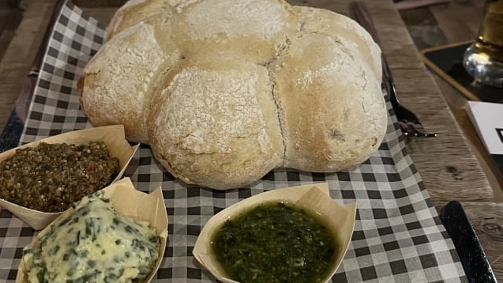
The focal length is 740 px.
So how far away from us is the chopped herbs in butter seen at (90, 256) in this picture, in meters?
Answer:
Approx. 0.361 meters
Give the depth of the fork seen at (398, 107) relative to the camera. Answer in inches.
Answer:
Approx. 19.1 inches
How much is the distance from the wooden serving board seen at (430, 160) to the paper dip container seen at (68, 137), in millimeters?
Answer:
Approx. 226 millimeters
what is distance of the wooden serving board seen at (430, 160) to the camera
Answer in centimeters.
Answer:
Approx. 46.6 centimeters
